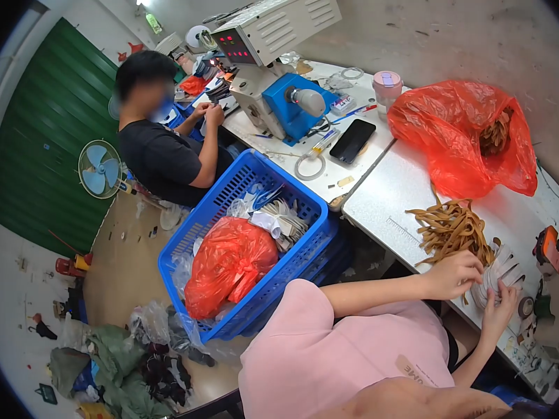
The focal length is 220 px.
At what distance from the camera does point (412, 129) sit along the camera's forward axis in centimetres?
41.6

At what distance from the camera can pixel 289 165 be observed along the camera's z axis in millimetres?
654

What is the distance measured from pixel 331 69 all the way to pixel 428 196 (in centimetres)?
70.7

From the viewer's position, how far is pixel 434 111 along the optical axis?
397 millimetres

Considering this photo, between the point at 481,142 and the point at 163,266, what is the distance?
1.142 meters

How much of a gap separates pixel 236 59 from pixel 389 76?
0.426 metres

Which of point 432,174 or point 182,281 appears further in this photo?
point 182,281

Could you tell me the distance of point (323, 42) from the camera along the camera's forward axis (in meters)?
0.725

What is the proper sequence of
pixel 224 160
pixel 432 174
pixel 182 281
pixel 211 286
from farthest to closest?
pixel 224 160 > pixel 182 281 > pixel 211 286 > pixel 432 174

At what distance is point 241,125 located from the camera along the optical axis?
0.862 metres

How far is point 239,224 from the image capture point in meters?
0.699

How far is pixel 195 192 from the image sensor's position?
78.4 centimetres

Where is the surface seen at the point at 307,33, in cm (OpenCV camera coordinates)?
(6.9, -48.3, 43.7)

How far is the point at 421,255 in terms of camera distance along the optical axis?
1.307 feet

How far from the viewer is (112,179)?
4.372 feet

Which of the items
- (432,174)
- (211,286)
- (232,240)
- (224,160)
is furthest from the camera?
(224,160)

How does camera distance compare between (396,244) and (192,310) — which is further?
(192,310)

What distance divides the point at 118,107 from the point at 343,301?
2.986 feet

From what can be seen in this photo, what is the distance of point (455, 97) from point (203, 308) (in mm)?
924

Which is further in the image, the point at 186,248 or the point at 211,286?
the point at 186,248

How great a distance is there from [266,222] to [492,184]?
0.647 meters

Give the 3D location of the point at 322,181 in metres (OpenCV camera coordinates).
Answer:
(0.117, -0.078, 0.583)

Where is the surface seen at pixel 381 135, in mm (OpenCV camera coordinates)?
(298, -219, 558)
